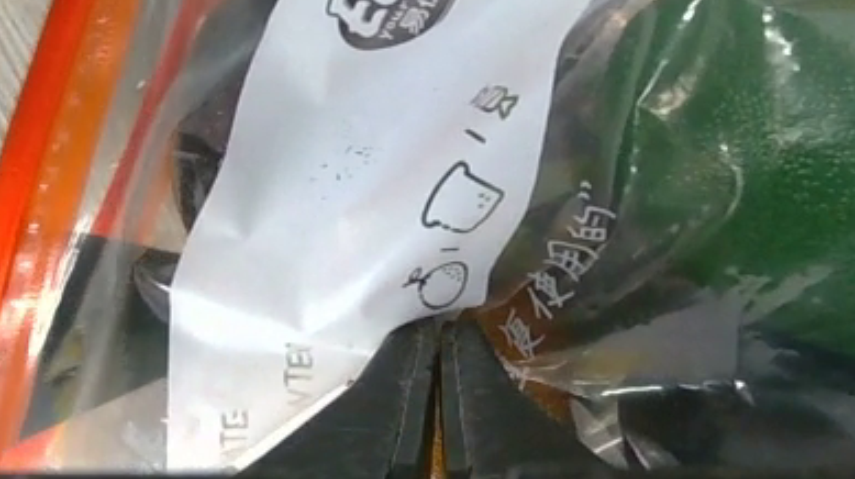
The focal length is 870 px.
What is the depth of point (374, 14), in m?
0.114
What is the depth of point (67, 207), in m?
0.110
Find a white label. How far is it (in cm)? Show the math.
Position in the image: (396, 113)
Edges: (238, 110), (523, 213)
Apparent size = sqrt((523 - 238)^2 + (213 - 110)^2) = 303 px
Physical size ≈ 4.2 cm
Depth = focal length * physical size / apparent size = 870 * 4.2 / 303 = 12.1 cm
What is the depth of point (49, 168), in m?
0.106
